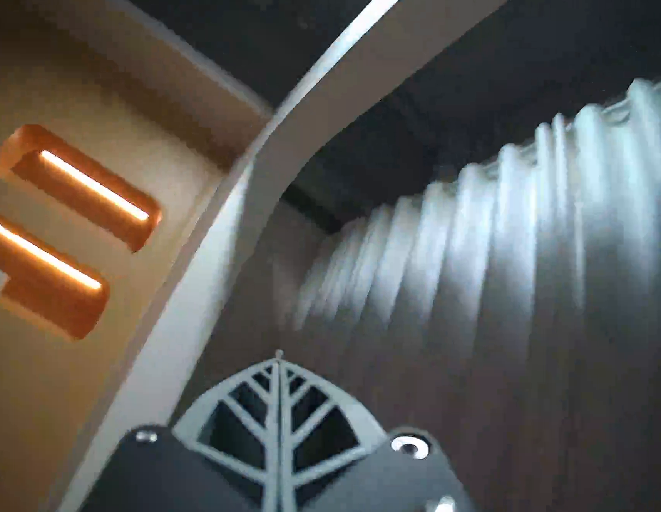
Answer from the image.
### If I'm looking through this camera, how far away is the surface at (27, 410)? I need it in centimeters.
Around 140.9 cm

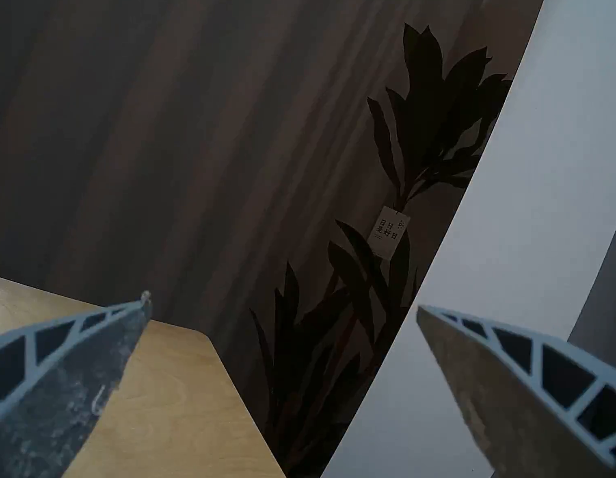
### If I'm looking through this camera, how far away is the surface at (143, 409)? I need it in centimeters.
Around 35.2 cm

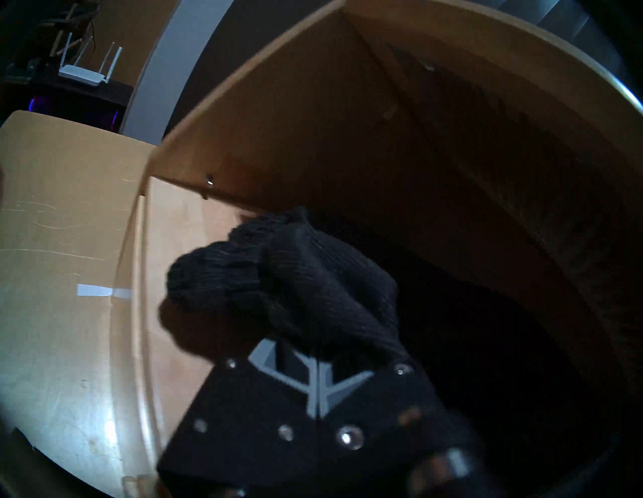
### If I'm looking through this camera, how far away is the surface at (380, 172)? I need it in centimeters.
Around 24.3 cm

